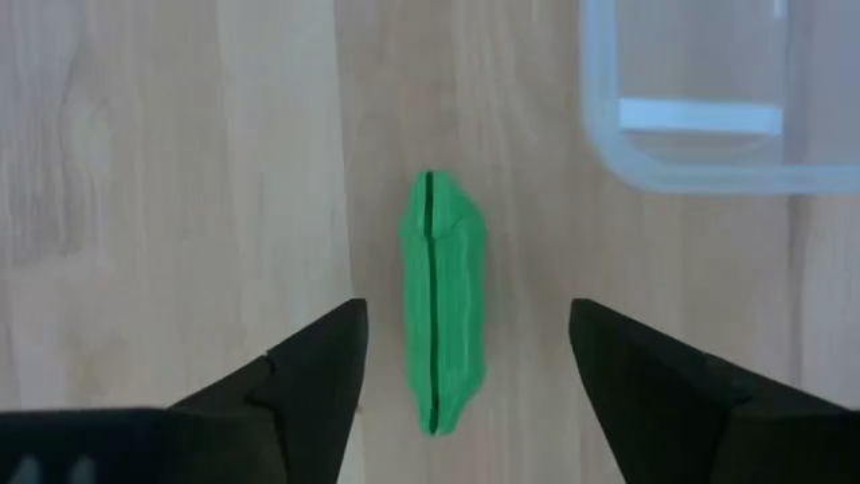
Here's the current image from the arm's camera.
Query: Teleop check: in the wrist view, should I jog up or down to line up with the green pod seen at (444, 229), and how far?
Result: 0.9 cm up in the wrist view.
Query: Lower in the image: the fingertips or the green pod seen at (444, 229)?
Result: In the image, the fingertips appear lower than the green pod seen at (444, 229).
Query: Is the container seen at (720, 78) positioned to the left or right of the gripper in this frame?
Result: I'd say right.
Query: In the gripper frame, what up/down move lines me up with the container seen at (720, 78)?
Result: Go 5.9 cm up.
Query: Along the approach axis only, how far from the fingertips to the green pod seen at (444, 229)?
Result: 4.6 cm more.
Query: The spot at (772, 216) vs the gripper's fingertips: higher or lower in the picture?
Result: The spot at (772, 216) is higher in the picture.
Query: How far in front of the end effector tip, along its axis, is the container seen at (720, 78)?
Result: Something like 9.4 cm.
